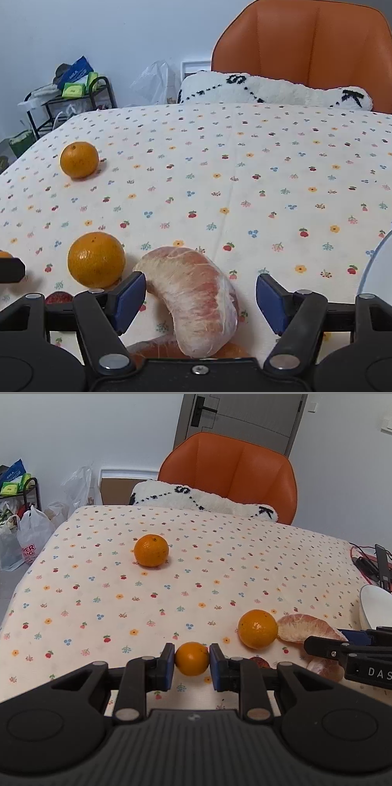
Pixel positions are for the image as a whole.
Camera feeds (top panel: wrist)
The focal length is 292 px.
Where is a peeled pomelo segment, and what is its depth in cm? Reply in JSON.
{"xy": [198, 298], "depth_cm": 14.2}
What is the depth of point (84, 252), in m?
0.173
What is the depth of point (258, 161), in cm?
28.2
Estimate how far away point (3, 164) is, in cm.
204.4
